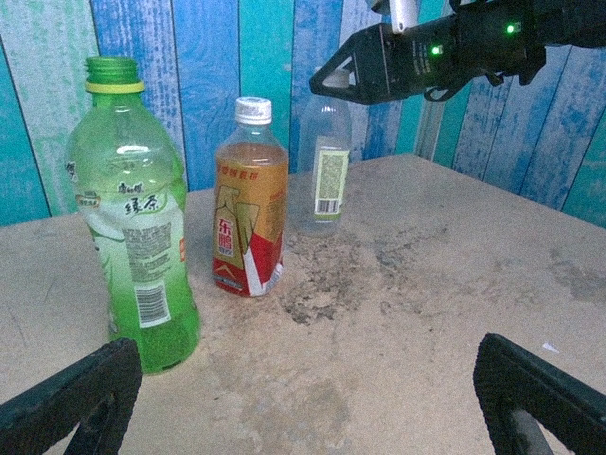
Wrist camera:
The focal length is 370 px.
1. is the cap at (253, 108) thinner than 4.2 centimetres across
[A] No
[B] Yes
[B]
